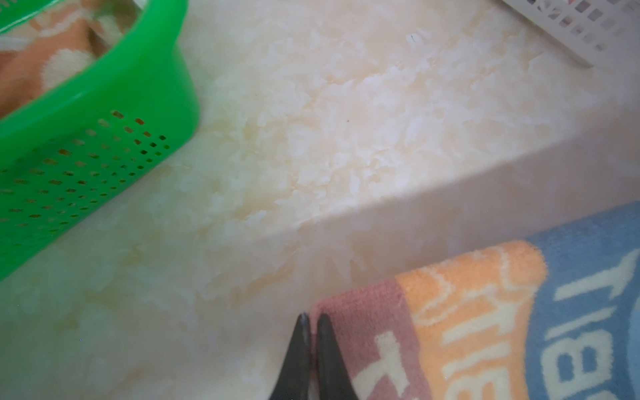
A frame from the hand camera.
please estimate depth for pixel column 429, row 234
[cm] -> The camera is 16.4 cm from pixel column 429, row 234.
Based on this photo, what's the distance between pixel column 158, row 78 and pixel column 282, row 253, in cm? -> I'd say 12.2 cm.
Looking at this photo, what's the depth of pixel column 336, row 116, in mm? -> That's 187 mm.
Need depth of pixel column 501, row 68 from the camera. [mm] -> Around 196 mm.
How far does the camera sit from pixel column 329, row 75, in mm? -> The camera is 197 mm from pixel column 329, row 75.
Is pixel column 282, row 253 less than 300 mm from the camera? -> yes
